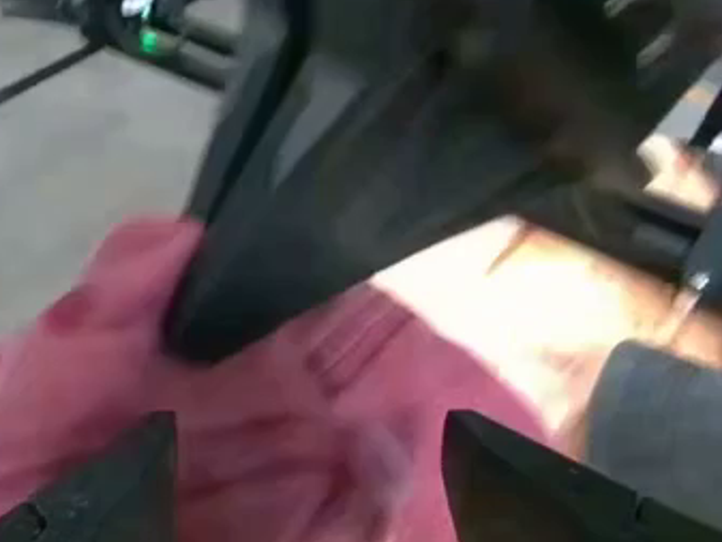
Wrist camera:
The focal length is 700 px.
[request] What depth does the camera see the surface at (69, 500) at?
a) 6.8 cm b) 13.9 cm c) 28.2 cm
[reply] a) 6.8 cm
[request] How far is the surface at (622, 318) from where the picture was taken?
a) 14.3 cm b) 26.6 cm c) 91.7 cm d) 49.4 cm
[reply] d) 49.4 cm
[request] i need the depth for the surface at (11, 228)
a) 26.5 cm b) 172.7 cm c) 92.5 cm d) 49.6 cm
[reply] b) 172.7 cm
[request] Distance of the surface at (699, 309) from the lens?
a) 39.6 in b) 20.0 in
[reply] b) 20.0 in
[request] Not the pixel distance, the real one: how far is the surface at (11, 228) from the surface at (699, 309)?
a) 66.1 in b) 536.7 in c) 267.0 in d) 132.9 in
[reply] a) 66.1 in
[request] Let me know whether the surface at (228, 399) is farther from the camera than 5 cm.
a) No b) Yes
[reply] b) Yes
